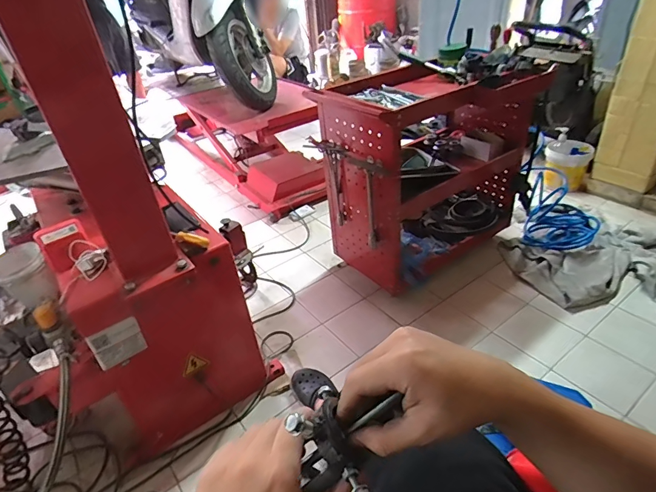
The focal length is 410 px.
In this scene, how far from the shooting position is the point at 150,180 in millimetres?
827

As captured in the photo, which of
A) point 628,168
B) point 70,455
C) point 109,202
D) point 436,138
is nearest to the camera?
point 109,202

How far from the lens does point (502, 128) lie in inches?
65.55

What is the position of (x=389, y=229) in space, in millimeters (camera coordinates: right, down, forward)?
(202, -55, 1359)

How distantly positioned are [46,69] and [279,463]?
0.69m

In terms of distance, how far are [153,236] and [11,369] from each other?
0.49 m

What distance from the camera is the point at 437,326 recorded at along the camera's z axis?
1400mm

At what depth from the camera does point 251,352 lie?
1.21 m

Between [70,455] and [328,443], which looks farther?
[70,455]

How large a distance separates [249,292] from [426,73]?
3.531ft

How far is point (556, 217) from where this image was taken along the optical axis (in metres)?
1.96

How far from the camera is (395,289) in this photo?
4.899 feet

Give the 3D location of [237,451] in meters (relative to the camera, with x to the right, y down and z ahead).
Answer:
(-0.066, 0.149, 0.299)

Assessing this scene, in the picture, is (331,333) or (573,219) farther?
(573,219)

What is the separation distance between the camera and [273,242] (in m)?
1.88

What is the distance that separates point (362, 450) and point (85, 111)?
708 mm

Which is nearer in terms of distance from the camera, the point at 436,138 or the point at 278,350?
the point at 278,350

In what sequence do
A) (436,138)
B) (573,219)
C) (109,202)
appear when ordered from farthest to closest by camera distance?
(573,219)
(436,138)
(109,202)

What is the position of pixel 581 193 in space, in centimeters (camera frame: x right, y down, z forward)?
(139.6, -28.9, 227.4)

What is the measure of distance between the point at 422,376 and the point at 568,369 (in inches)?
49.03

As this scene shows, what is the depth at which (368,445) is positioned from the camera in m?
0.28

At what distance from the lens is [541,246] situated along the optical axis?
5.869 ft

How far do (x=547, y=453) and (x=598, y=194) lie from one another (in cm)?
243.5
